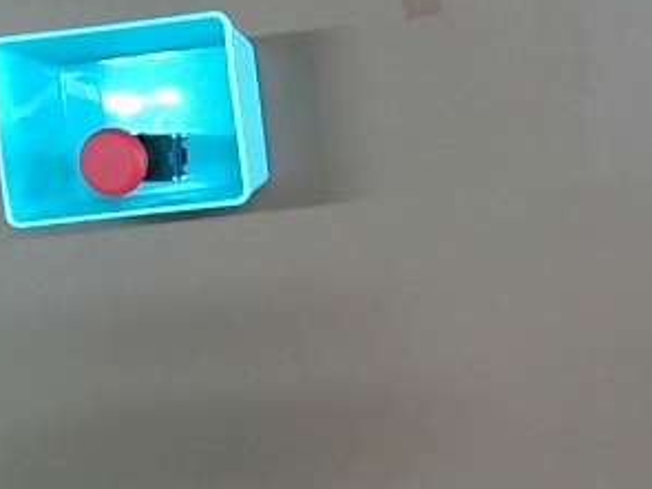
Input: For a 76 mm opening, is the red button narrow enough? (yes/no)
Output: Yes
